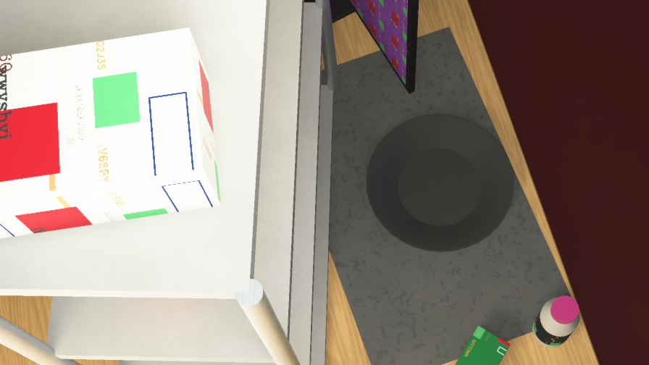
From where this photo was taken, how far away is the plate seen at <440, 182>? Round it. I'd estimate 4 ft.
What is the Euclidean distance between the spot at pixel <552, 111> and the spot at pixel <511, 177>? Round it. Somewhere around 3 ft.
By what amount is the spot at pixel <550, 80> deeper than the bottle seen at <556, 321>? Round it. Something like 4 ft.
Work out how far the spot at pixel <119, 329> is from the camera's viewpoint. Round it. The camera is 3 ft from the spot at pixel <119, 329>.
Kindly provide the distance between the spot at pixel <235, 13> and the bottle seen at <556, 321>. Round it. Approximately 2 ft.
